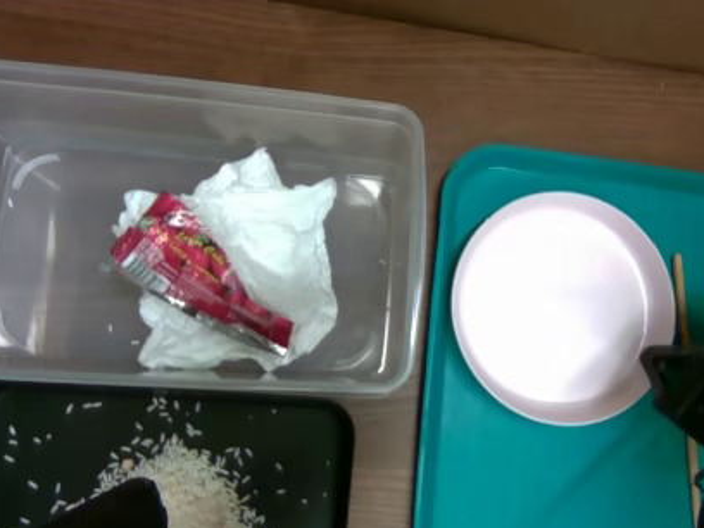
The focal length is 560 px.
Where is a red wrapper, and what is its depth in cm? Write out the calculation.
Position in the image: (166, 252)
Edge pixels: (138, 224), (260, 346)
Size in pixels = sqrt((260 - 138)**2 + (346 - 224)**2) = 173 px
Actual size ~ 11.4 cm
Distance from the camera = focal length * actual size / size in pixels = 560 * 11.4 / 173 = 36.9 cm
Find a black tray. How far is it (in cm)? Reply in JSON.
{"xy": [297, 430], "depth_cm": 42.3}
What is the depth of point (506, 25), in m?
0.477
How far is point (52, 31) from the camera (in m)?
0.439
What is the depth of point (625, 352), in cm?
46.9
